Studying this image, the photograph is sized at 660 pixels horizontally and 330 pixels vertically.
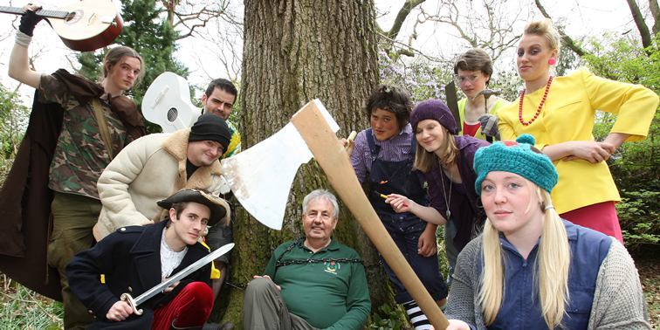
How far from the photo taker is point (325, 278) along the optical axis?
9.71 ft

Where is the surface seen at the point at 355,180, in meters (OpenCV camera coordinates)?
(0.11, 0.07, 2.01)

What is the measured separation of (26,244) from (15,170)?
512mm

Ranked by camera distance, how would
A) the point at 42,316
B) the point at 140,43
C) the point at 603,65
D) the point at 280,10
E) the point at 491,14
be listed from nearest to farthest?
the point at 280,10
the point at 42,316
the point at 603,65
the point at 140,43
the point at 491,14

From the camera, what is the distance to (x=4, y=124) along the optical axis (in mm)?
7152

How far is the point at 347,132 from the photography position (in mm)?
3602

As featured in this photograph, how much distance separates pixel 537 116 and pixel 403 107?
0.82 m

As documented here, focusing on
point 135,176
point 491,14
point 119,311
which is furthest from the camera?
point 491,14

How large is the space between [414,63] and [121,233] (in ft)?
24.3

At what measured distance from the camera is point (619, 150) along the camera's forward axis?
6.20 m

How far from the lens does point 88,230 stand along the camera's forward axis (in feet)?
10.5

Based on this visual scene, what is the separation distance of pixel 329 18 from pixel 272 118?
88cm

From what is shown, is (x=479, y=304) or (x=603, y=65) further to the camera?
(x=603, y=65)

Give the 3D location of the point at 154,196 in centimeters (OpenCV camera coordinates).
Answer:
(-114, 21, 304)

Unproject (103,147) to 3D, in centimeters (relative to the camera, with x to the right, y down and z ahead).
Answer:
(-157, -12, 324)

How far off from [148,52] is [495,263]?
868 cm

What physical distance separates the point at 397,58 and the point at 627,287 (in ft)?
23.6

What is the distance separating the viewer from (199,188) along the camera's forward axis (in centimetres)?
305

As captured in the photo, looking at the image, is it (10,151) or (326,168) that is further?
(10,151)

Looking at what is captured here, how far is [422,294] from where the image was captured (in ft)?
6.63

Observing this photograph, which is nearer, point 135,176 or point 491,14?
point 135,176

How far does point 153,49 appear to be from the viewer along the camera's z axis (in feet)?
30.6

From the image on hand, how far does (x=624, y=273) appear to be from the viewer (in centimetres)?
173
